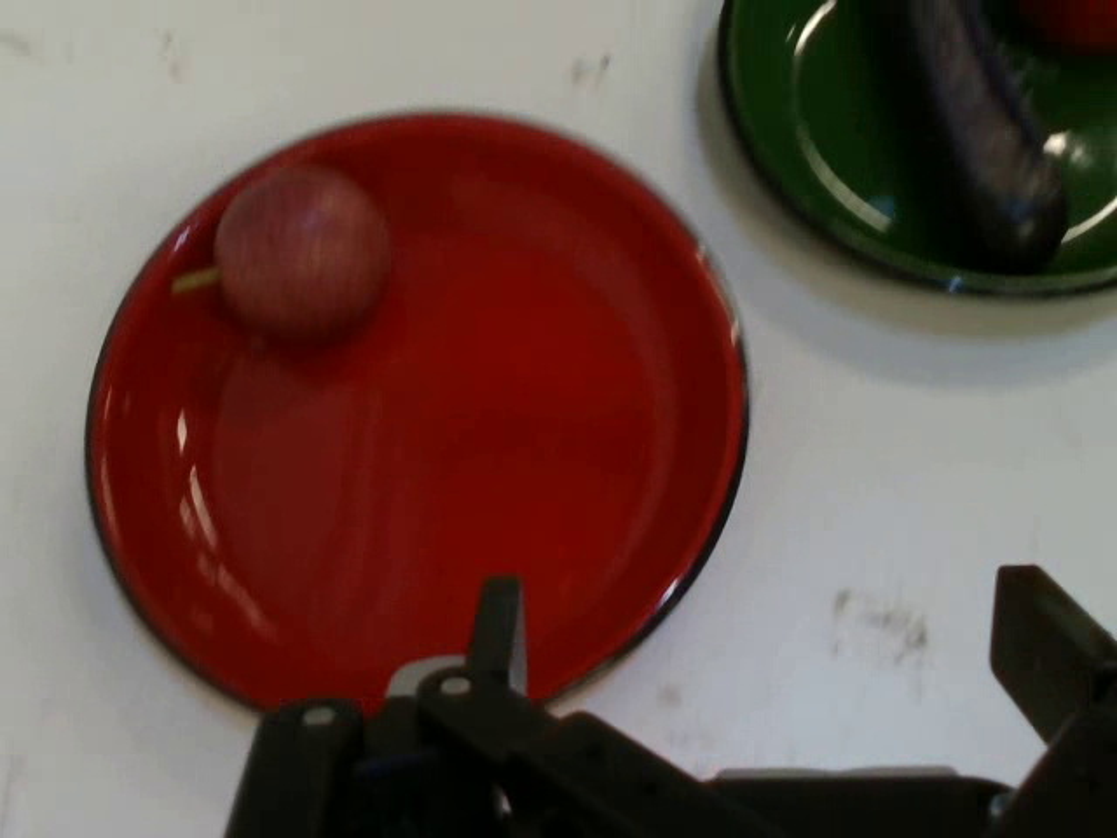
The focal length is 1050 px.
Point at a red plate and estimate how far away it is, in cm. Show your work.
Position in the image: (308, 510)
Endpoints: (87, 434), (743, 387)
Span in the image = sqrt((743 - 87)^2 + (434 - 387)^2) = 658 px
True span ≈ 24.6 cm
Distance = focal length * true span / span in the image = 1050 * 24.6 / 658 = 39.3 cm
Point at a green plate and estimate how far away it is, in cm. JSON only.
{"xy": [815, 100], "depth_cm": 46.5}
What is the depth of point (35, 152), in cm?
48.9
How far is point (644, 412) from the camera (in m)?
0.417
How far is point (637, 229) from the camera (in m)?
0.424
